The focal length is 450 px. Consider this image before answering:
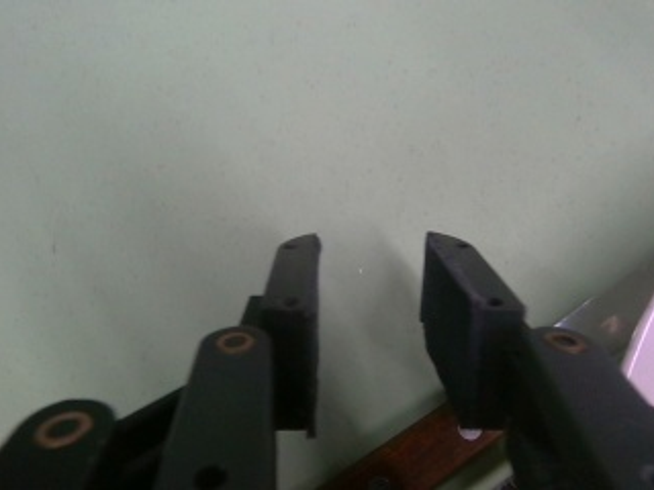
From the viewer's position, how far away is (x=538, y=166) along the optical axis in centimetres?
13.1

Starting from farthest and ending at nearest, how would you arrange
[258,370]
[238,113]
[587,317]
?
[238,113] → [587,317] → [258,370]

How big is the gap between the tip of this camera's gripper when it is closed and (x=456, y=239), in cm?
2.6

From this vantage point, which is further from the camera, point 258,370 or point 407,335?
point 407,335

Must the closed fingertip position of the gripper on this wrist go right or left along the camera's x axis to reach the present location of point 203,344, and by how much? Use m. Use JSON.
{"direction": "left", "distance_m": 0.029}

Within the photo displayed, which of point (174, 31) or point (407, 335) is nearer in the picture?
point (407, 335)

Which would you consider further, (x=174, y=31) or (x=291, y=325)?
(x=174, y=31)

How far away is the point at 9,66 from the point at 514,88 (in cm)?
17.0

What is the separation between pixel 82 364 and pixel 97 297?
21 mm

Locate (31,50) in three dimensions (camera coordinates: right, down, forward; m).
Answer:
(-0.103, -0.068, 0.155)

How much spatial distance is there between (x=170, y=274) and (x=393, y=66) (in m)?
0.096

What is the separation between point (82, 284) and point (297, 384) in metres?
0.098

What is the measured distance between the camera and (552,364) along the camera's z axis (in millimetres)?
63

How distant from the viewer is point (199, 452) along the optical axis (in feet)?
0.161

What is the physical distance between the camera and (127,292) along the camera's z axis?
13.9cm

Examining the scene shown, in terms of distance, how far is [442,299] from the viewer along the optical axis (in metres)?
0.087

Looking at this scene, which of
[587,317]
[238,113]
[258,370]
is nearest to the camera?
[258,370]

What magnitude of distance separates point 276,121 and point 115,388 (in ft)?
0.316

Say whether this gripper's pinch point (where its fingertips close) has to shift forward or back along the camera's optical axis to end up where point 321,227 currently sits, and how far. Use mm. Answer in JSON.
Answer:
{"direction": "forward", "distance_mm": 23}

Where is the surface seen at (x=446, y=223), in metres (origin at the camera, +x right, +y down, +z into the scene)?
(0.035, -0.006, 0.132)

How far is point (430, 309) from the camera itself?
0.094m

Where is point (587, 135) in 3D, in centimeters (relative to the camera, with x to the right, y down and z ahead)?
(7.8, -3.3, 13.1)

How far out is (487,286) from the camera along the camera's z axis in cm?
7.7

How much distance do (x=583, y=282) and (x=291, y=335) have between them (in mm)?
94

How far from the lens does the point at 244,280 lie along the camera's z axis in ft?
0.444

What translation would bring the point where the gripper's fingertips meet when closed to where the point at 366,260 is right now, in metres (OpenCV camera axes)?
(0.002, -0.002, 0.020)

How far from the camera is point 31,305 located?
14.1cm
